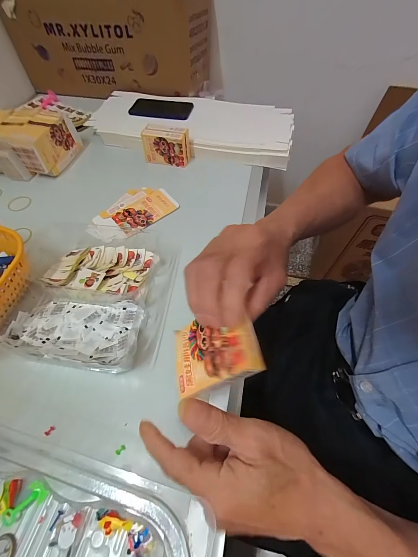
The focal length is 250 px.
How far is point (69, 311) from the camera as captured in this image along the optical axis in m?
0.374

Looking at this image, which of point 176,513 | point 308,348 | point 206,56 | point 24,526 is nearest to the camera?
point 176,513

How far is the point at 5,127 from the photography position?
522mm

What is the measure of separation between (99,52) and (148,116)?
23.4 cm

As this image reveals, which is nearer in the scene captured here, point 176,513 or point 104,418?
point 176,513

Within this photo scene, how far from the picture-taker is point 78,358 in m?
0.313

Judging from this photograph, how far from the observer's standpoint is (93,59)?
27.23 inches

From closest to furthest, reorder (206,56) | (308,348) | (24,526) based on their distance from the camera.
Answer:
(24,526)
(308,348)
(206,56)

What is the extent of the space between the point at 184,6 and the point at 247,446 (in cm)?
95.9

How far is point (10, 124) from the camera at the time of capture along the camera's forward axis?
525 mm

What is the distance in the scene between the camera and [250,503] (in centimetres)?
17.8

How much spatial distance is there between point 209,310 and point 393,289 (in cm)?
21.1

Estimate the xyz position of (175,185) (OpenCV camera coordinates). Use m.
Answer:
(-0.080, -0.222, 0.597)

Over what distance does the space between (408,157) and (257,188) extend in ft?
1.225

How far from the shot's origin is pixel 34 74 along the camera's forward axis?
0.769 metres

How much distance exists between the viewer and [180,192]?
0.604 meters

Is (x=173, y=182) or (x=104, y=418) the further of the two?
(x=173, y=182)

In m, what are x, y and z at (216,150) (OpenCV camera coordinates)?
(0.015, -0.294, 0.575)

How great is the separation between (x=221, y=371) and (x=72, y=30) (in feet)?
3.003

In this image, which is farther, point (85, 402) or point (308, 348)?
point (308, 348)

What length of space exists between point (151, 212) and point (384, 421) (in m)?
0.460

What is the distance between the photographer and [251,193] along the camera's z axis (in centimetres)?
62.4

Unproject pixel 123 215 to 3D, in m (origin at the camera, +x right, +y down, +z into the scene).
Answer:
(-0.164, -0.123, 0.484)
